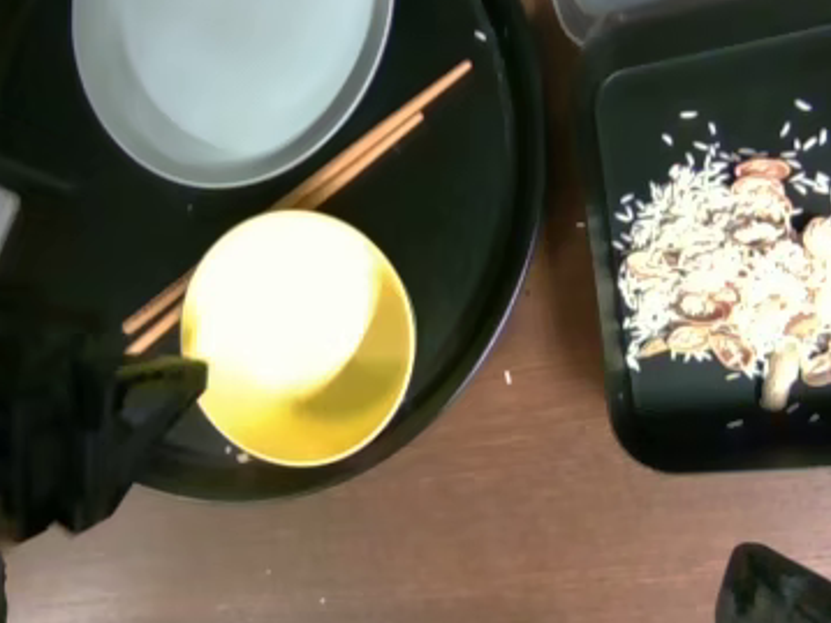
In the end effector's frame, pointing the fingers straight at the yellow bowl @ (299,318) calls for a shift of 0.032 metres left and 0.101 metres down.
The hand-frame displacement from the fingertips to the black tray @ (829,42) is 0.198 metres right, 0.041 metres up and 0.262 metres forward.
